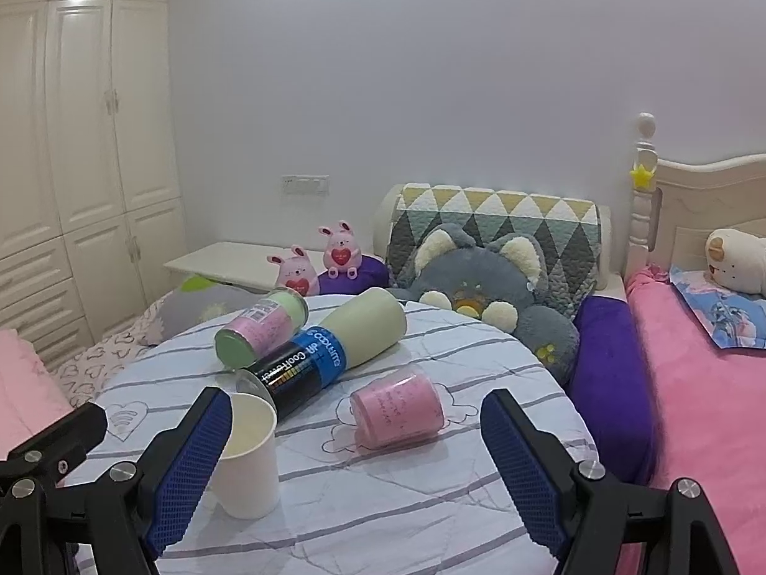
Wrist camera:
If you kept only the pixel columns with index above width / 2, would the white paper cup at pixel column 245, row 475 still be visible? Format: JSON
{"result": "no"}
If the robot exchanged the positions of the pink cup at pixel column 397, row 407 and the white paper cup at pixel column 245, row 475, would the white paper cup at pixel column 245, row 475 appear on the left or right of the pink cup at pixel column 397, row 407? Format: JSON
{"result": "right"}
